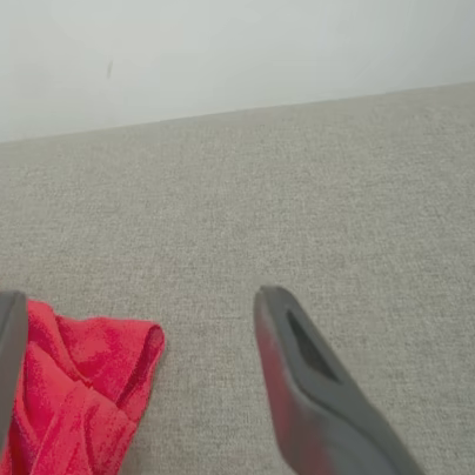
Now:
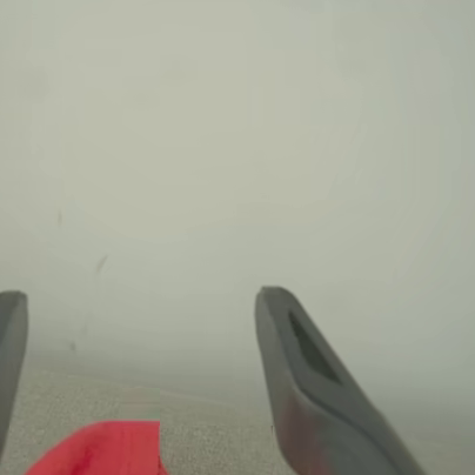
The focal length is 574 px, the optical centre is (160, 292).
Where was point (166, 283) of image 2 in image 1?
[136, 62]
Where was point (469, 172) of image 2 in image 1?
out of view
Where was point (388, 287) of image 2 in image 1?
[291, 19]
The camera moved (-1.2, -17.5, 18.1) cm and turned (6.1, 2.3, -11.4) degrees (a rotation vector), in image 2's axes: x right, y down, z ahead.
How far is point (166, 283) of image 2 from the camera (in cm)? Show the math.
In image 1: (136, 62)
Lens distortion: small
Without the rotation = (136, 62) rotated by (-6.1, -2.3, 11.4) degrees = (153, 127)
Disparity in y = 127 - 283 = -156 px
Pixels from centre = 127 - 292 = -165 px
Depth = (focal length × move down - pixels from centre × move ahead) / disparity = (574 × (-17.5) - (-165) × 18.1) / (-156) = (-10045 - (-2986.5)) / (-156) = -7058.5 / (-156) = 45.2 cm
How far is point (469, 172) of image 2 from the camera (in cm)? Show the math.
In image 1: out of view, so can't triangulate
Depth ≈ 35.6 cm
